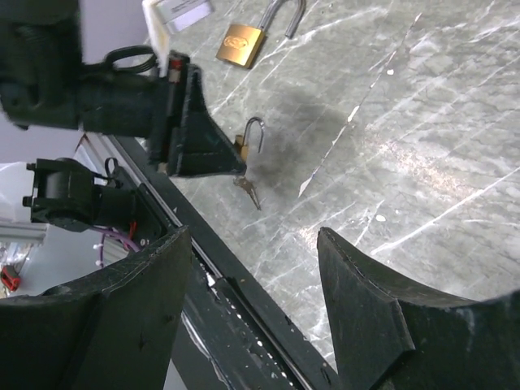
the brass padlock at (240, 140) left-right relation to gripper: left
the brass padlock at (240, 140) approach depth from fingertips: 18.9 centimeters
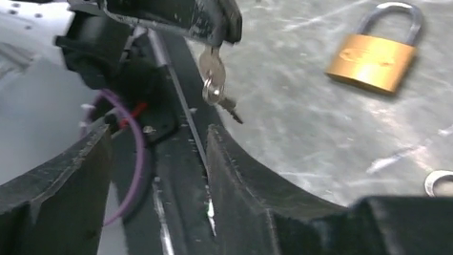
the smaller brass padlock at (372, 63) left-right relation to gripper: right
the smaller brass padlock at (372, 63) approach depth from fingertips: 16.5 centimeters
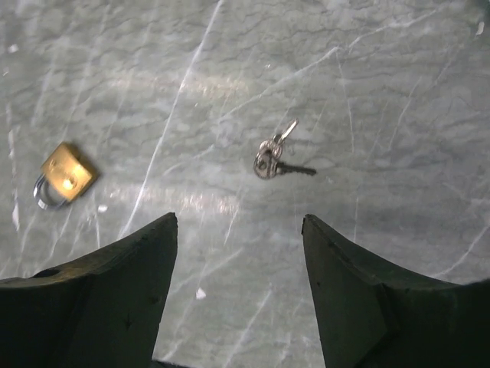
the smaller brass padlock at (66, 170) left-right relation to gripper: left
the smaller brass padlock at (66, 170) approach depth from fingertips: 7.4 centimeters
